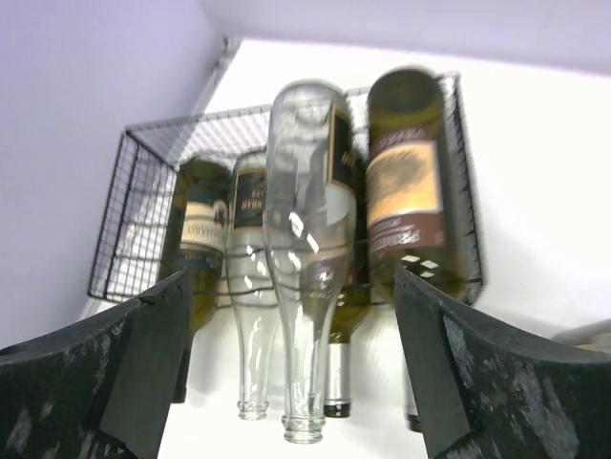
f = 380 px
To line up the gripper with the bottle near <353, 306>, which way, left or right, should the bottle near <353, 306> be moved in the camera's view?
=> left
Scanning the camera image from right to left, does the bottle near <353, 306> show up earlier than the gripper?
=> yes
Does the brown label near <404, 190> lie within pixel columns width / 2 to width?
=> yes
